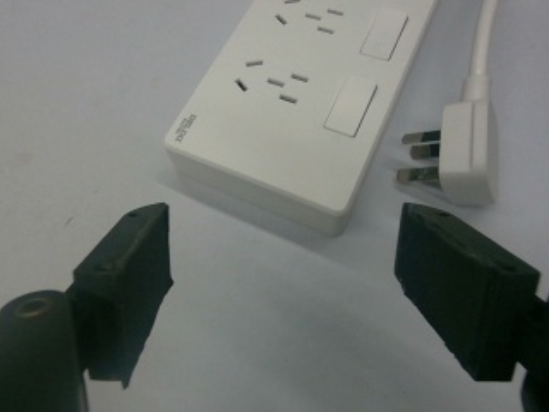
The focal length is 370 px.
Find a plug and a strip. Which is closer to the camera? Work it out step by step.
Plug: at (460, 145), depth ≈ 13.8 cm
Strip: at (299, 112), depth ≈ 16.3 cm
Comparison: 13.8 < 16.3
Closer to the camera: plug
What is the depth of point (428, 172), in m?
0.157
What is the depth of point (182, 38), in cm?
22.5
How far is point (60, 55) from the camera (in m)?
0.232
